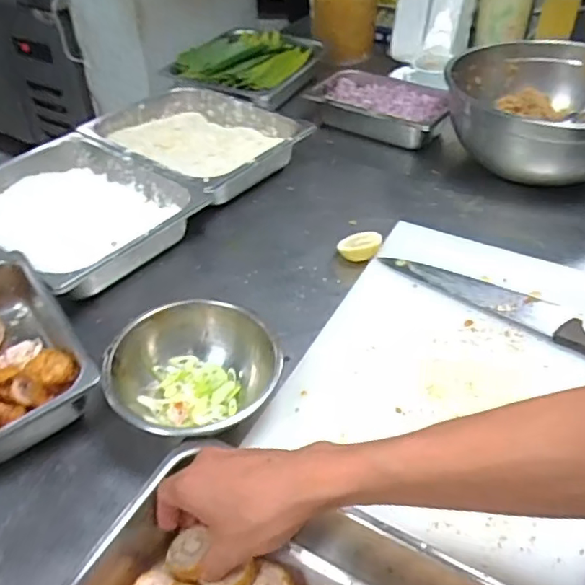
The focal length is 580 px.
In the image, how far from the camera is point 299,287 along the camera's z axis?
29.78 inches

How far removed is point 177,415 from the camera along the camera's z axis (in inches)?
22.89

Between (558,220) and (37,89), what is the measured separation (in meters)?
2.426

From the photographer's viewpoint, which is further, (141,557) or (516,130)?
(516,130)

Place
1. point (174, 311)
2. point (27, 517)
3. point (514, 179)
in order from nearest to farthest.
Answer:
point (27, 517) → point (174, 311) → point (514, 179)

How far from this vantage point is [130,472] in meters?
0.561

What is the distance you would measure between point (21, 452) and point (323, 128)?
0.798m

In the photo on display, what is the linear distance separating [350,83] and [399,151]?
0.203m

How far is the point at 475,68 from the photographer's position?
40.89 inches

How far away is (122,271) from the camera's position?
75.9cm

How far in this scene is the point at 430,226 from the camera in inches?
33.18

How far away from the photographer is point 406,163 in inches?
40.37

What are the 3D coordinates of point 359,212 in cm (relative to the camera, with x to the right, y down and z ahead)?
(10.3, -12.3, 89.3)

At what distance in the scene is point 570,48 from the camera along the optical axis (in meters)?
1.030

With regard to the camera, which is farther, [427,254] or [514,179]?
[514,179]

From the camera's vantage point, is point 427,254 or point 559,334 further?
point 427,254

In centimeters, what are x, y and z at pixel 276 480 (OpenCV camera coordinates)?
(-1.1, 12.6, 38.9)

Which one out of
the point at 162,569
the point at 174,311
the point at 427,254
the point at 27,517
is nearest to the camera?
the point at 162,569

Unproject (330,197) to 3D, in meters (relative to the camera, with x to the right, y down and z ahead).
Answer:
(0.060, -0.153, 0.930)

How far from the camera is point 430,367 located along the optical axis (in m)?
0.635

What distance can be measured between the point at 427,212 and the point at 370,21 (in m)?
0.714

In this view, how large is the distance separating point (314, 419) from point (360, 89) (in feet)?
2.578

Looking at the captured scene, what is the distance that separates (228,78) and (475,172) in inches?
20.86
